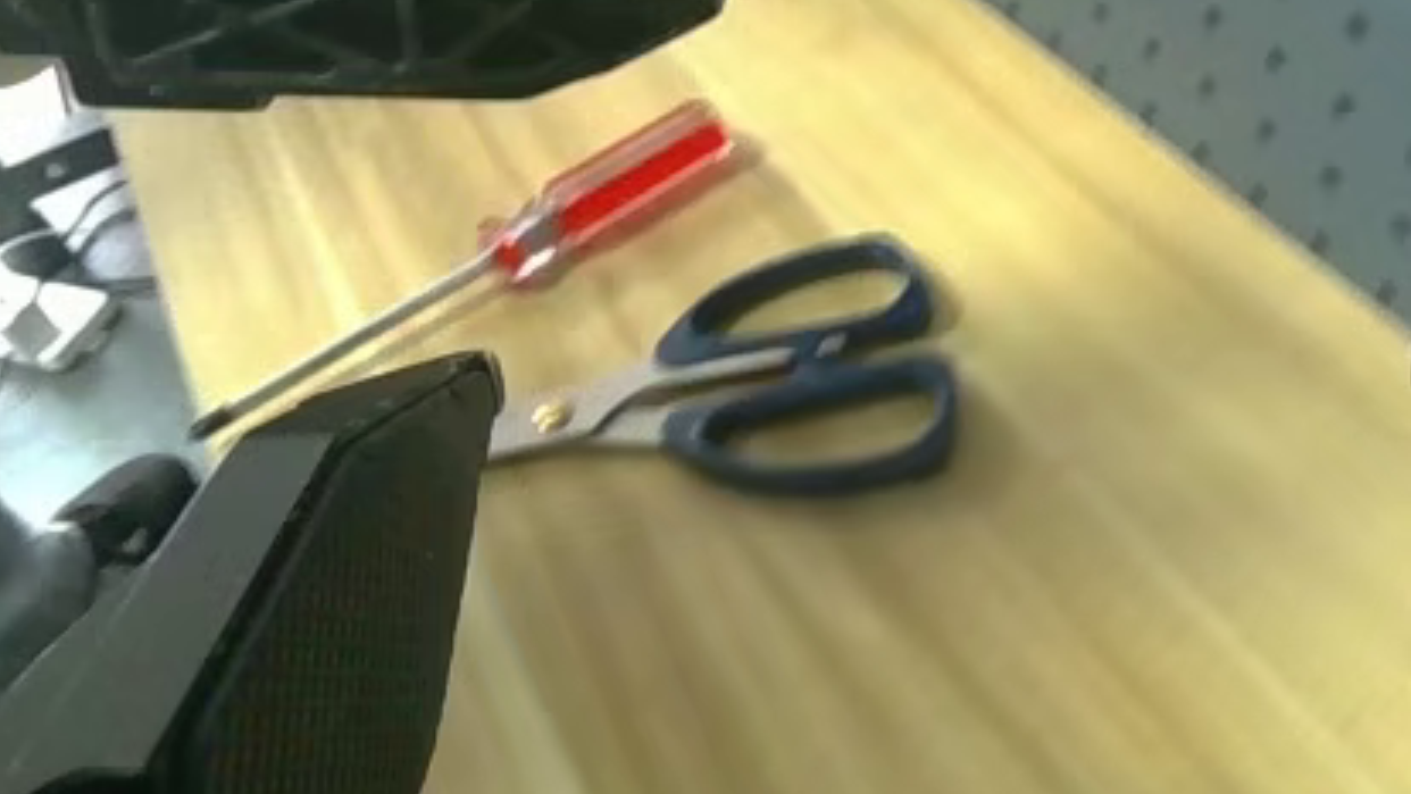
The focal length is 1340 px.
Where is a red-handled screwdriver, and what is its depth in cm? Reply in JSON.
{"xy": [679, 148], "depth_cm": 40.2}
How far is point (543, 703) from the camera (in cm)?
28.3
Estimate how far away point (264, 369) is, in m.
0.369
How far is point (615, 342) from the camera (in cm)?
35.8
